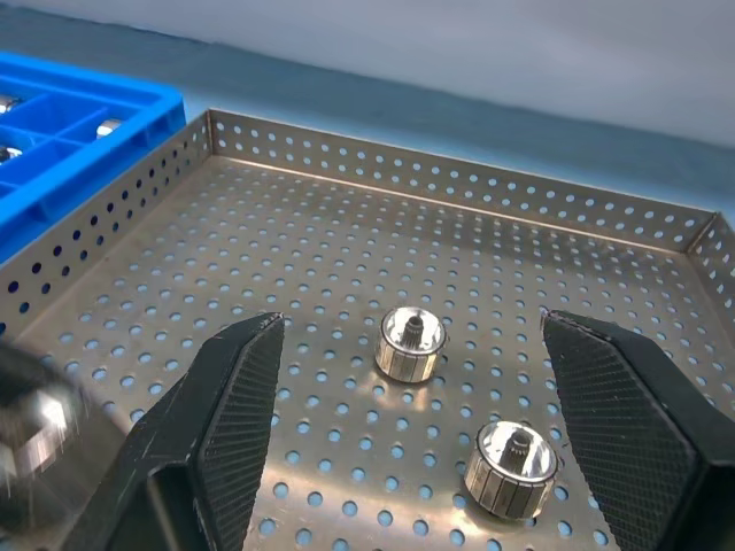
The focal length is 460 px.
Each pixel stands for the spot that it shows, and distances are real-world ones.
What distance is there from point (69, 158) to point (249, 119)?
5.90 inches

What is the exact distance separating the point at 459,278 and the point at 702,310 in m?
0.183

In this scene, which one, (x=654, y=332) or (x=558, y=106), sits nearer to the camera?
(x=654, y=332)

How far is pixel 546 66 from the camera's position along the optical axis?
56.2cm

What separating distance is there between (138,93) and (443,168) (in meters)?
0.253

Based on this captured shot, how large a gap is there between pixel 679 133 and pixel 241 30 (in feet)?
1.938

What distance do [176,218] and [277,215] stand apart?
2.92 inches

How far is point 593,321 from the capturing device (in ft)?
0.288

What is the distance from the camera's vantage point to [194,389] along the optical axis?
0.069 meters

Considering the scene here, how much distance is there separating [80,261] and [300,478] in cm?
18.4

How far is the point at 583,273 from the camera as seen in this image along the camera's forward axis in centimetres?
34.7

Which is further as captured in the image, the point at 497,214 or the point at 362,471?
the point at 497,214

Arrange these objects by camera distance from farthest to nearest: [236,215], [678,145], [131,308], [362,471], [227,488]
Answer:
[678,145] → [236,215] → [131,308] → [362,471] → [227,488]

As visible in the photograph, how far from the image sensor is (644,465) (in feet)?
0.220

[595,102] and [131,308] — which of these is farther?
[595,102]

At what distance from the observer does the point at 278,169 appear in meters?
0.404

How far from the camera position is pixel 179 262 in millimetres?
303

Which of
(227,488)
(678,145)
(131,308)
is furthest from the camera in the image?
(678,145)

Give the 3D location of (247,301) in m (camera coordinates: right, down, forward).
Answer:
(-0.071, 0.016, 0.285)

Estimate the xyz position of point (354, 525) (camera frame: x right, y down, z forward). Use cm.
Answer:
(-0.3, 10.8, 19.5)

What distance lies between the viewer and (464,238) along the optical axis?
361 mm

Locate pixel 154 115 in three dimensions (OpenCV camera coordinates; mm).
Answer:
(-148, -115, 321)

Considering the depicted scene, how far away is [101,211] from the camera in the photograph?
0.905ft
